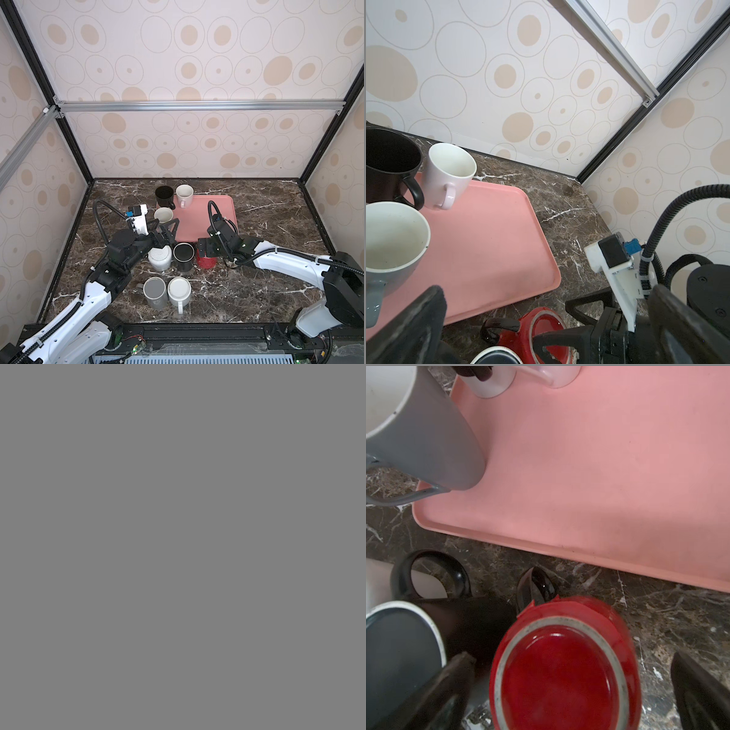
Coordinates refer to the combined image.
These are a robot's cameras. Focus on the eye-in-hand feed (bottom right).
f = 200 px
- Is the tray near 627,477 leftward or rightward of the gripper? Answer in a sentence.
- It's right for the tray near 627,477.
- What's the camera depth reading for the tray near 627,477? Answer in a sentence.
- Its depth is about 20.5 cm.
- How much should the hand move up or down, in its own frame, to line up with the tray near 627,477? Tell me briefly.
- 5.5 cm up in the tool frame.
